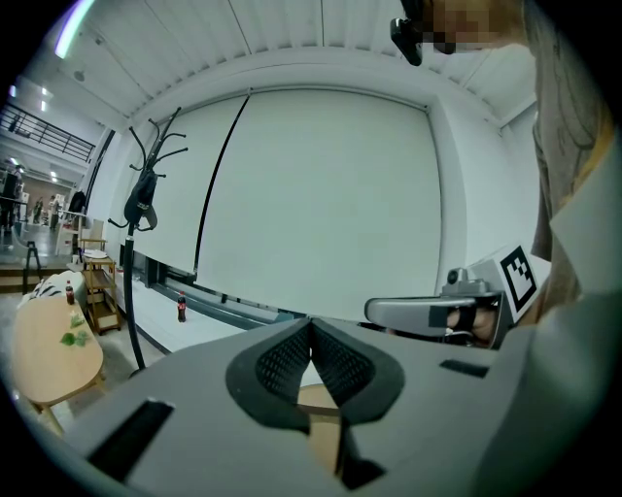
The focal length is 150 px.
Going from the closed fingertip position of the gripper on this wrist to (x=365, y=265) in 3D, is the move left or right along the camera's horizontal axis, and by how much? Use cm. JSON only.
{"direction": "right", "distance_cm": 32.6}

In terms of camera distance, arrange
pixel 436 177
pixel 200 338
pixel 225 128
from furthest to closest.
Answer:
1. pixel 225 128
2. pixel 436 177
3. pixel 200 338

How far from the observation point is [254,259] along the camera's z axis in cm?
91.0

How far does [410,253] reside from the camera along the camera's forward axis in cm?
83.6

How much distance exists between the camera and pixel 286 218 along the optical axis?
2.976ft

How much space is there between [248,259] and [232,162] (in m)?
0.771

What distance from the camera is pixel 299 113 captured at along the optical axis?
3.132 feet

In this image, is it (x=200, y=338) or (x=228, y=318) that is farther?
(x=228, y=318)

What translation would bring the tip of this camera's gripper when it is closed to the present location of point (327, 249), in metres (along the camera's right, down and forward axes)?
(0.090, -0.040, 0.765)

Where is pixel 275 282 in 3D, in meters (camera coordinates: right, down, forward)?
(-0.219, 0.220, 0.889)

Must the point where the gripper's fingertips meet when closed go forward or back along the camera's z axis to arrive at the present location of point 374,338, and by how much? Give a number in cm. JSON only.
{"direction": "back", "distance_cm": 3.6}

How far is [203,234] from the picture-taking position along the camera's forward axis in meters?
0.957

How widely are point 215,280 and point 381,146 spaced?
1542mm

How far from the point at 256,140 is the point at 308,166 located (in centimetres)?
51.5

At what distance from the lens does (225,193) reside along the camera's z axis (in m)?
0.959

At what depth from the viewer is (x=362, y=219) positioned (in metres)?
0.869

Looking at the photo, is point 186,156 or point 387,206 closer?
point 387,206

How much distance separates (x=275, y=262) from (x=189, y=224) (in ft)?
2.670

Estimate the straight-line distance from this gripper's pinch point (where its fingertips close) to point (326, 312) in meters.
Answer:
0.823

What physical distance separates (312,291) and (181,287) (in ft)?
5.162

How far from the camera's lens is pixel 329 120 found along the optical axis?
928 mm

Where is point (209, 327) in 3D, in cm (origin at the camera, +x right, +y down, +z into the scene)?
(-75.5, 59.8, 89.2)

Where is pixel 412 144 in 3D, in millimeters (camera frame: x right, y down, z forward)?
(795, -812, 869)

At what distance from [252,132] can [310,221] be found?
0.927 metres

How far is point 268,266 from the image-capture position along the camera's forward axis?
2.948ft

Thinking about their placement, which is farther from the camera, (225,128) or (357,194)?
(225,128)

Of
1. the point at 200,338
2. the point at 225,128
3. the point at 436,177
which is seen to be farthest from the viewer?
the point at 225,128
